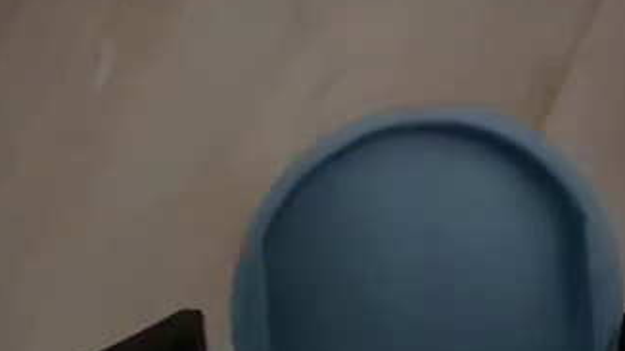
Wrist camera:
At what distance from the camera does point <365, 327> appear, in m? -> Depth: 0.102 meters.
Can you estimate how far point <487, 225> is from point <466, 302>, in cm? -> Straight line: 1.3 centimeters.
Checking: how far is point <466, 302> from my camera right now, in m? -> Around 0.102 meters.
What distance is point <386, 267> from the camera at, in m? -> Approximately 0.103 meters.
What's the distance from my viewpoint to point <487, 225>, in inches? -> Somewhere near 4.0 inches.
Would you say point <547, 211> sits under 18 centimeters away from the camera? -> yes
